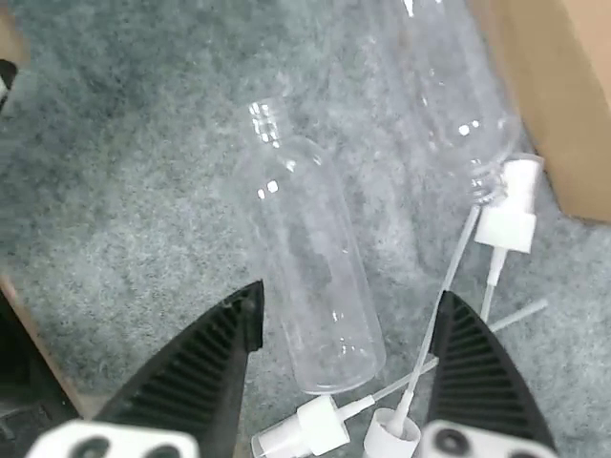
Is the bottle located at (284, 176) over 0.02 metres wide?
Answer: yes
Keeping the bottle where it is, which way must the cardboard box located at (550, 45) be moved to reach it, right or left?
Answer: left
To get to the cardboard box located at (550, 45), what vertical direction in the photo does the bottle need to move in?
Answer: up
